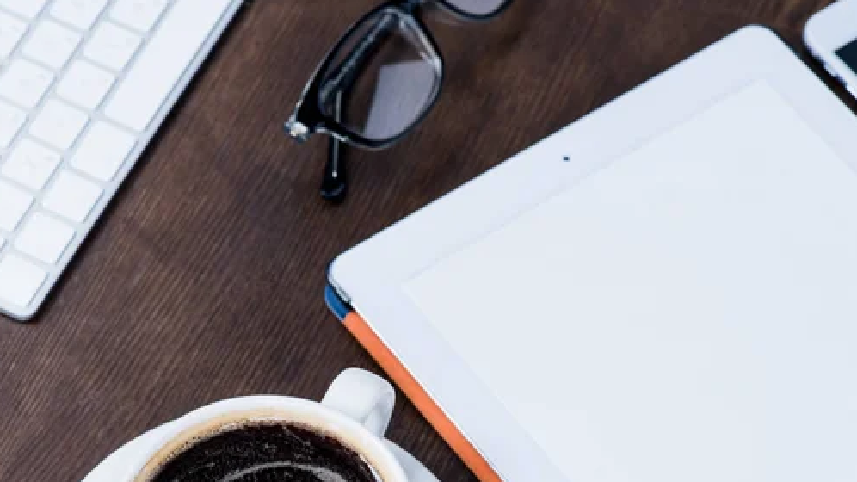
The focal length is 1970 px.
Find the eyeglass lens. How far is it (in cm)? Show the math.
Pixel: (381, 78)
Endpoints: (350, 129), (413, 21)
Apparent size = sqrt((413 - 350)^2 + (129 - 21)^2) = 125 px
True size ≈ 4.6 cm
Depth = focal length * true size / apparent size = 1970 * 4.6 / 125 = 72.5 cm
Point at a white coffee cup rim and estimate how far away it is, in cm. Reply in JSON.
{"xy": [302, 417], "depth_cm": 59.8}
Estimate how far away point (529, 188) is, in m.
0.69
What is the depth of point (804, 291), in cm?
67.8
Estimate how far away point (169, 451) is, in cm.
59.2
